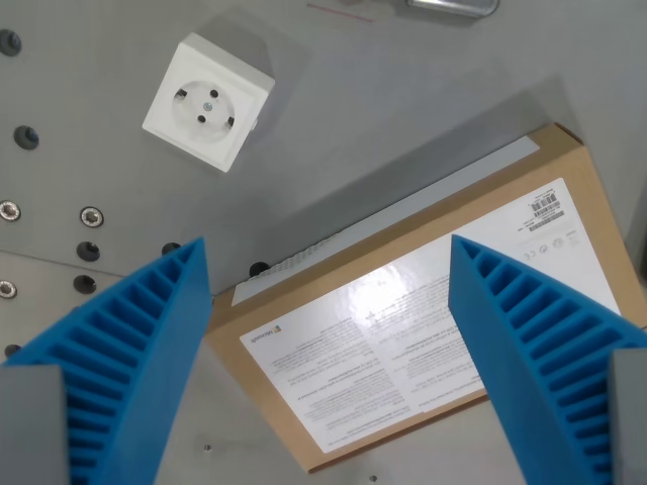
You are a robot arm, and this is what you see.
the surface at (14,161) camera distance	18 in
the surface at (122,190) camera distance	18 in
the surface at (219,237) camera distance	19 in
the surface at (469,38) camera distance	16 in
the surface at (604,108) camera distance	17 in
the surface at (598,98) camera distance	17 in
